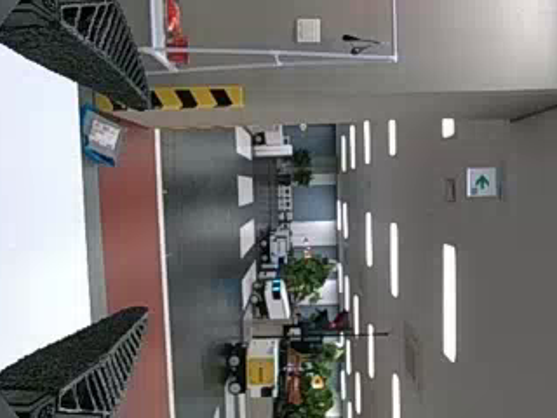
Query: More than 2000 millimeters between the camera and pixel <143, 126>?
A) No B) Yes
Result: B
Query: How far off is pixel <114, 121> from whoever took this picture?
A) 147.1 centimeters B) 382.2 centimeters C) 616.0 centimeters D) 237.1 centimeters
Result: D
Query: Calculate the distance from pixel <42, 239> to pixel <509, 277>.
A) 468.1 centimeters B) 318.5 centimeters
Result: B
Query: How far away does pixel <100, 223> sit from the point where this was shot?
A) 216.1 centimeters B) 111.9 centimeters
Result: A
